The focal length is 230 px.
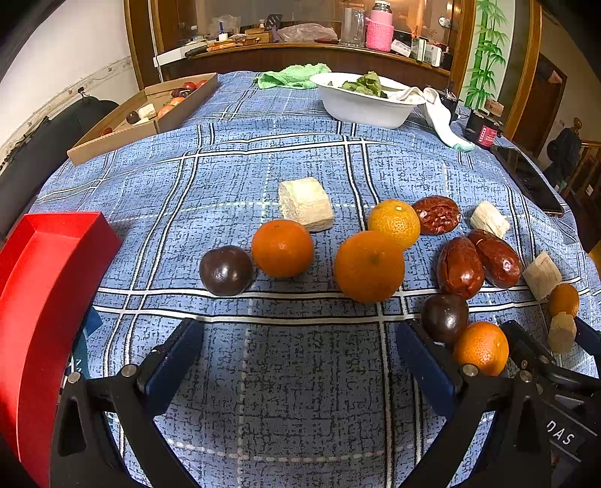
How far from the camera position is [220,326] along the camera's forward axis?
0.357ft

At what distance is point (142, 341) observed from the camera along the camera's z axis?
0.100 metres

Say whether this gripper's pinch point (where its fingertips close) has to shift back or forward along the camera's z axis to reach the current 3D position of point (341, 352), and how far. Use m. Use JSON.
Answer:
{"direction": "back", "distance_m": 0.027}

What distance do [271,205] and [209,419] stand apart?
138 millimetres

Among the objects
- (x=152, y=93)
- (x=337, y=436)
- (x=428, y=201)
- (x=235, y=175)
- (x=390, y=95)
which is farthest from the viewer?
(x=152, y=93)

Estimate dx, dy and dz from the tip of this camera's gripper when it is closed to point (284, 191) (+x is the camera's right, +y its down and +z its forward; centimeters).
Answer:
(-0.9, -7.0, 0.1)

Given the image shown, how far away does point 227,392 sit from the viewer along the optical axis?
0.090 meters

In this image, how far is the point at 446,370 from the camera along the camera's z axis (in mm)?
61

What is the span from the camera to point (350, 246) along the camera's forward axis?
0.107m

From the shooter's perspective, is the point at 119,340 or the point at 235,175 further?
the point at 235,175

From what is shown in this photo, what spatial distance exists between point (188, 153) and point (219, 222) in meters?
0.109

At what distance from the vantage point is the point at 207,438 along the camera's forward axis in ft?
0.244

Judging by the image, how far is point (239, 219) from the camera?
0.152 m

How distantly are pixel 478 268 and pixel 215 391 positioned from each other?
0.151 m

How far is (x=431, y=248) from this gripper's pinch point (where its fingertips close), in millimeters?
98

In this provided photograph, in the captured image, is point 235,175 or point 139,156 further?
point 139,156

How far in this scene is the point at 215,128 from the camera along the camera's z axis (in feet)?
0.721

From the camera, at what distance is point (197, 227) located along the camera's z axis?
14.8 centimetres

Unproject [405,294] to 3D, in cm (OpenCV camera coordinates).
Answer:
(6.0, 2.4, 12.1)

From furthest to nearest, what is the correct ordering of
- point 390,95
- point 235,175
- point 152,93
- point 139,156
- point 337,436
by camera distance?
point 152,93 → point 390,95 → point 139,156 → point 235,175 → point 337,436

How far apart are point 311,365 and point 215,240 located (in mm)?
96

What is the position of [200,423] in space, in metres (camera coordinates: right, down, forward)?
(-0.047, 0.080, 0.078)

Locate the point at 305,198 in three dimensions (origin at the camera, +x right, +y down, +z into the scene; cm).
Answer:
(0.3, -3.0, 12.6)

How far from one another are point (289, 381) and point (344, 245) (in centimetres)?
7.0

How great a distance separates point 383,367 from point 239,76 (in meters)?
0.592

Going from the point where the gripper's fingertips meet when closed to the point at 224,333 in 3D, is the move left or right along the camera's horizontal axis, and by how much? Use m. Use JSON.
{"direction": "left", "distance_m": 0.038}

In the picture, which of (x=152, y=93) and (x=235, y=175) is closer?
(x=235, y=175)
